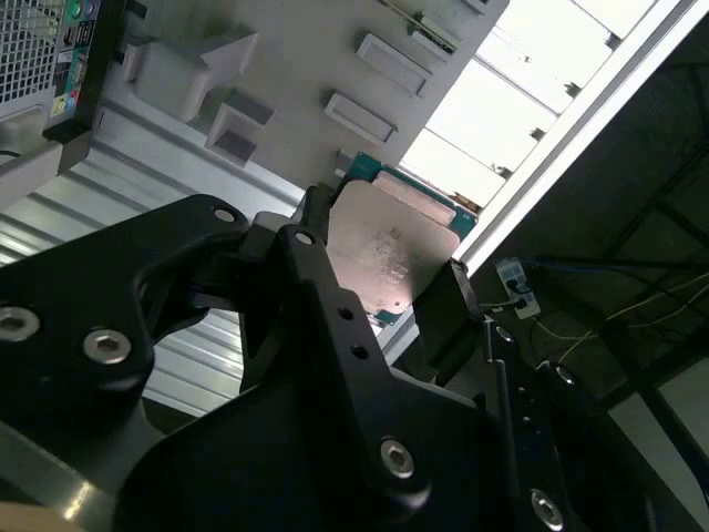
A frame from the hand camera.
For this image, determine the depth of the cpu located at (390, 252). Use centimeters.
I'd estimate 14.4 cm.
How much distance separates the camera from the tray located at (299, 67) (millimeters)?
That's 329 mm.
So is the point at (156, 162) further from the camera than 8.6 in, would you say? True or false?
True.
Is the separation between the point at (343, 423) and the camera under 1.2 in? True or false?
False.
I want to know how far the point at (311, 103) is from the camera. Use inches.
Its depth is about 13.5 in.
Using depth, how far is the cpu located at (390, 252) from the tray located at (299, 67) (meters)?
Estimated: 0.241 m.
